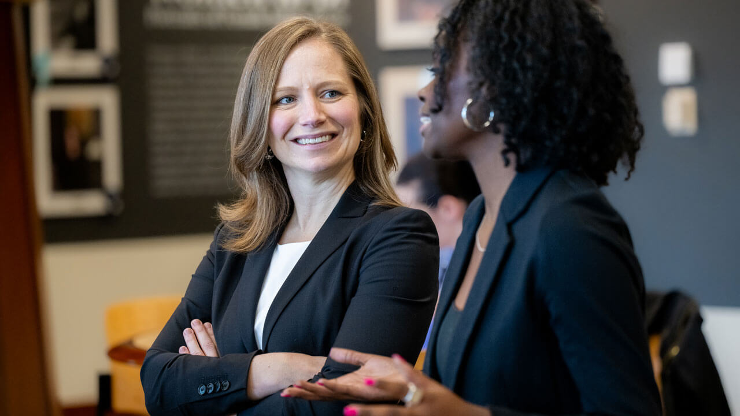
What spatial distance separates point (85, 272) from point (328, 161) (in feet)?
12.2

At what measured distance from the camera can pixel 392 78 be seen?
5797 mm

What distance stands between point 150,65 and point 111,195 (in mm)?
984

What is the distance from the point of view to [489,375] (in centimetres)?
133

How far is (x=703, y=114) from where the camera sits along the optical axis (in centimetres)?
540

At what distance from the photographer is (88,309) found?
5.12 meters

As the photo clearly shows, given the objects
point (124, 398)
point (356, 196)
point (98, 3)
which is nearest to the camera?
point (356, 196)

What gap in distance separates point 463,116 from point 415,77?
4.47 metres

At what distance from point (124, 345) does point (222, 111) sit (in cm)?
239

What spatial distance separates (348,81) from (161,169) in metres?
3.53

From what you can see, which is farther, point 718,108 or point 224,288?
point 718,108

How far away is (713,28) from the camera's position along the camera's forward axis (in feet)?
17.7

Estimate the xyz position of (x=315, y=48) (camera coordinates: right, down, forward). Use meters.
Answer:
(-0.15, -0.45, 2.00)

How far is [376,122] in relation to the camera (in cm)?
212

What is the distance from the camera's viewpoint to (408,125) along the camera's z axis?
19.1 ft

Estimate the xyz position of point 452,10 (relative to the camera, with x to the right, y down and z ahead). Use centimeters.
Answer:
(17, -41, 147)

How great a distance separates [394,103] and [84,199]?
2467 mm

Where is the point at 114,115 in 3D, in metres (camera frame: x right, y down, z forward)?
(-1.83, -0.66, 5.12)

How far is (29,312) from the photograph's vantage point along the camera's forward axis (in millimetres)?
519

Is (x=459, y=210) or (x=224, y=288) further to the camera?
(x=459, y=210)

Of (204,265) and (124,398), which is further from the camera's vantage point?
(124,398)

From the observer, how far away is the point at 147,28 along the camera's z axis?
5.20 metres

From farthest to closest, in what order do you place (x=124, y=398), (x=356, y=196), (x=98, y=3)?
(x=98, y=3), (x=124, y=398), (x=356, y=196)
